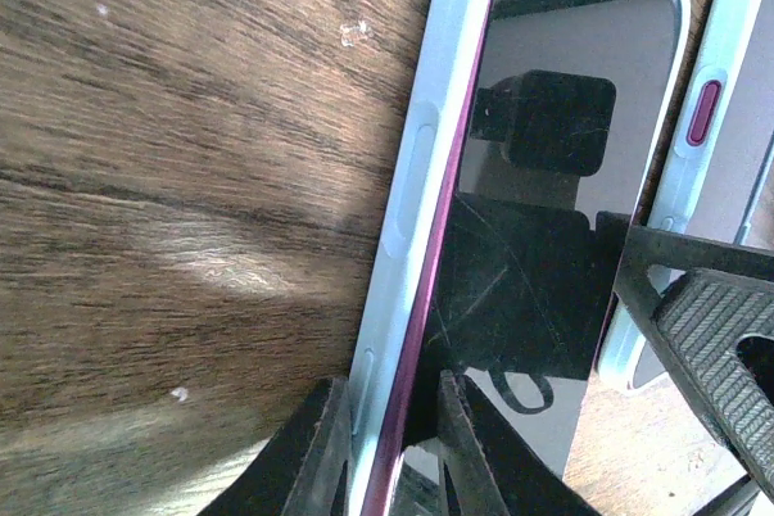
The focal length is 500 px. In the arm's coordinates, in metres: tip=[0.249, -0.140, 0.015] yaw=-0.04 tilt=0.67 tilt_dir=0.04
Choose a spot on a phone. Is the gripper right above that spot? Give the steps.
Phone: pixel (737, 105)
Spot straight below the gripper: (393, 405)
Error right in the image ≈ 0.138 m
Error up in the image ≈ 0.043 m
Image right, in the arm's axes = (cos(yaw), sin(yaw)) = (cos(-0.04), sin(-0.04)) = (0.999, -0.040)
Image up, in the arm's axes = (-sin(yaw), cos(yaw)) = (0.040, 0.999)
Move = error right × image right + error up × image up = 0.138 × (0.999, -0.040) + 0.043 × (0.040, 0.999) = (0.140, 0.037) m
Target = tip + move = (0.249, -0.140) + (0.140, 0.037) = (0.389, -0.103) m
Length of the move = √(0.140² + 0.037²) = 0.145 m
Lined up (within 0.02 m)? 0.145 ≥ 0.02, so no
